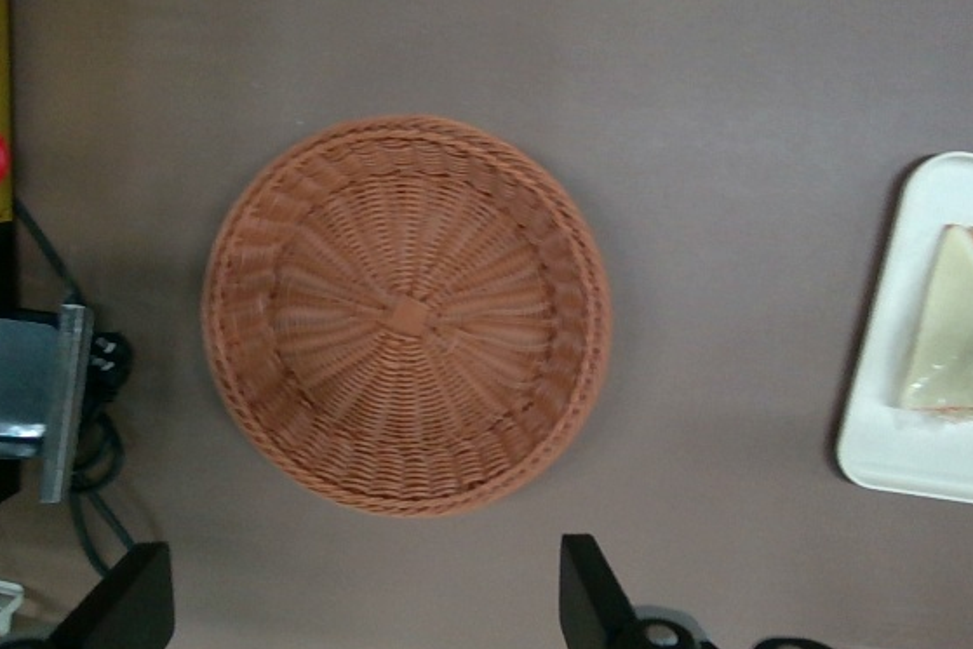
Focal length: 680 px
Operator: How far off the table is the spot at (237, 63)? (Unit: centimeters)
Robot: approximately 0.0 centimeters
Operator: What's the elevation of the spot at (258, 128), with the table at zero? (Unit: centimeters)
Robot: approximately 0.0 centimeters
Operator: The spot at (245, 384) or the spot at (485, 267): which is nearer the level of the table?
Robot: the spot at (485, 267)
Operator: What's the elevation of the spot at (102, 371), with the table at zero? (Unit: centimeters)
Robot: approximately 3.0 centimeters
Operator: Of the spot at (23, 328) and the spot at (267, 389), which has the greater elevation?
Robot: the spot at (23, 328)
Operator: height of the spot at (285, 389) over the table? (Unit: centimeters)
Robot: approximately 1.7 centimeters
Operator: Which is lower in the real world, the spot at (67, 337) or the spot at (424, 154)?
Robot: the spot at (424, 154)
